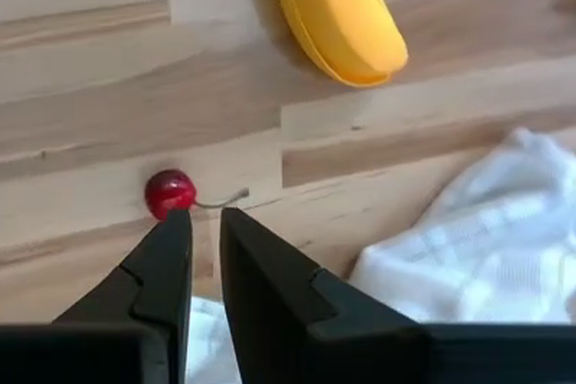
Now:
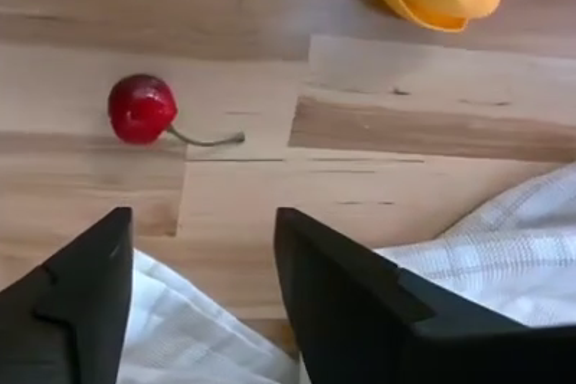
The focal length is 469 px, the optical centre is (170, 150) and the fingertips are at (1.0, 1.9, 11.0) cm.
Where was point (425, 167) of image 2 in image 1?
[390, 175]
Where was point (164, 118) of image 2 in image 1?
[188, 197]
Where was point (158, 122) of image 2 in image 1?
[184, 201]
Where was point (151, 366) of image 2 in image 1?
[223, 382]
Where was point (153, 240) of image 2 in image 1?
[197, 284]
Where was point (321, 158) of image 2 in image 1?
[310, 190]
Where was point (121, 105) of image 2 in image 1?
[154, 196]
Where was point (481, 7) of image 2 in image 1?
[395, 64]
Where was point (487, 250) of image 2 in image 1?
[451, 228]
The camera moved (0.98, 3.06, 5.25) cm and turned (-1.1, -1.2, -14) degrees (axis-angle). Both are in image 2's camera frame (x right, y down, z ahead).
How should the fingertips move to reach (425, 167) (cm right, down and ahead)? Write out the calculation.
Same point in image 1: (390, 175)
Lens distortion: small
Corrected for the turn = (390, 175) rotated by (1.1, 1.2, 14) degrees = (390, 220)
Parallax in y = 220 - 167 = 53 px
Pixels from centre = 220 - 150 = 70 px
Depth = (focal length × move down - pixels from centre × move ahead) / parallax = (469 × 3.06 - 70 × 5.25) / 53 = (1435.14 - 367.5) / 53 = 1067.64 / 53 = 20.1 cm
Right of the camera = (x - centre x) × depth / focal length = (425 - 170) × 20.1 / 469 = 10.9 cm
Down from the camera = (y - centre y) × depth / focal length = (167 - 150) × 20.1 / 469 = 0.7 cm
From the fingertips = (right, down, depth) - fingertips = (10.9, 0.7, 20.1) - (1.0, 1.9, 11.0) = (9.9, -1.2, 9.1) cm
Between the fingers? no
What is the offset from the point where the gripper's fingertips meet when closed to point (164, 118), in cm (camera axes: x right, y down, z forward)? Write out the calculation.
Same point in image 1: (188, 197)
Lens distortion: small
Corrected for the turn = (188, 197) rotated by (1.1, 1.2, 14) degrees = (187, 192)
Parallax in y = 192 - 118 = 74 px
Pixels from centre = 192 - 150 = 42 px
Depth = (focal length × move down - pixels from centre × move ahead) / parallax = (469 × 3.06 - 42 × 5.25) / 74 = (1435.14 - 220.5) / 74 = 1214.64 / 74 = 16.4 cm
Right of the camera = (x - centre x) × depth / focal length = (164 - 170) × 16.4 / 469 = -0.2 cm
Down from the camera = (y - centre y) × depth / focal length = (118 - 150) × 16.4 / 469 = -1.1 cm
From the fingertips = (right, down, depth) - fingertips = (-0.2, -1.1, 16.4) - (1.0, 1.9, 11.0) = (-1.2, -3.0, 5.4) cm
Between the fingers? no
